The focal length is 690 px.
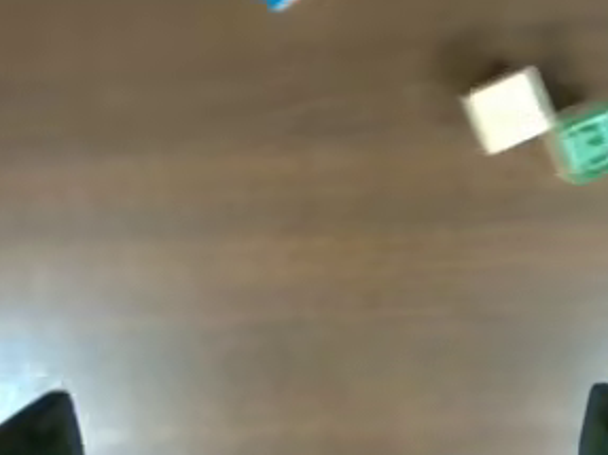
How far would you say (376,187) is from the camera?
36.0cm

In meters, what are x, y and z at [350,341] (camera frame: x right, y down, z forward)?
(0.026, 0.063, 0.384)

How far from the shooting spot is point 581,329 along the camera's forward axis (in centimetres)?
36.6

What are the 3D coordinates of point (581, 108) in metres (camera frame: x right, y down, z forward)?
(0.131, -0.056, 0.315)

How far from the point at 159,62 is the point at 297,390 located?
0.195 meters

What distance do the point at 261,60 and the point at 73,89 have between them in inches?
4.03

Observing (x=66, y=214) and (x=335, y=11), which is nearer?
(x=335, y=11)

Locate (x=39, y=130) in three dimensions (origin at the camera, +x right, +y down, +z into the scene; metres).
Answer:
(-0.142, -0.053, 0.374)

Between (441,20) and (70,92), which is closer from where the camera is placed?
(441,20)

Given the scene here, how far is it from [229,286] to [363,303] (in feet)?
0.242

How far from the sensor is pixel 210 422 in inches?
16.05

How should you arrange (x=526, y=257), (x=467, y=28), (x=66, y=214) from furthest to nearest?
(x=66, y=214), (x=526, y=257), (x=467, y=28)

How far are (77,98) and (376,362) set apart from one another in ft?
0.709

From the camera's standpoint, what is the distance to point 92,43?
35.8 centimetres

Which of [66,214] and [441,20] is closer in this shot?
[441,20]

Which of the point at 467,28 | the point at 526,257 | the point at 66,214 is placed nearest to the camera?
the point at 467,28

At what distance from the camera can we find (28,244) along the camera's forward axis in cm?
39.2

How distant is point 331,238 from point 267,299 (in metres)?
0.050

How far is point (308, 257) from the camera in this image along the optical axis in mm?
374

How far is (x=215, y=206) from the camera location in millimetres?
373

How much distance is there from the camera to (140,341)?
15.71 inches

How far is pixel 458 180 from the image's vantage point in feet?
1.160

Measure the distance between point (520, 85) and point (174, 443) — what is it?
0.917 ft
